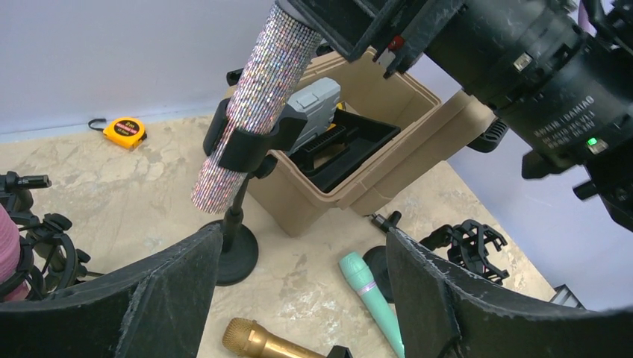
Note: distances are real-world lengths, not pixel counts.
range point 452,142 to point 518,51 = 0.147 meters.
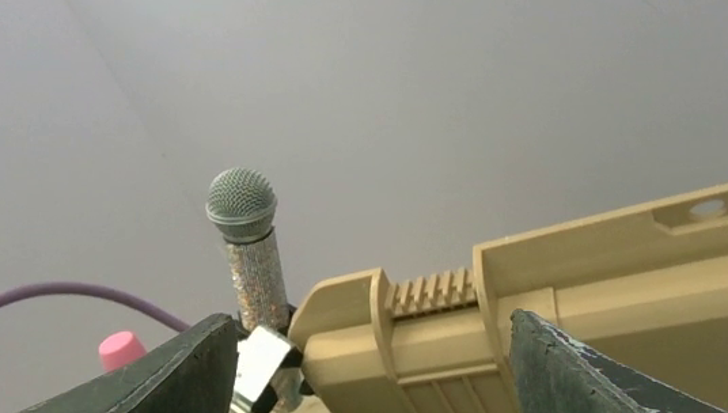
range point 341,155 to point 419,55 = 0.199 meters.
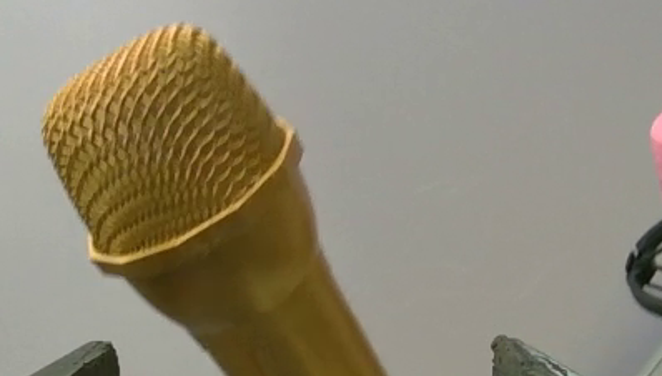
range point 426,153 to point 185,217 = 0.504 meters.
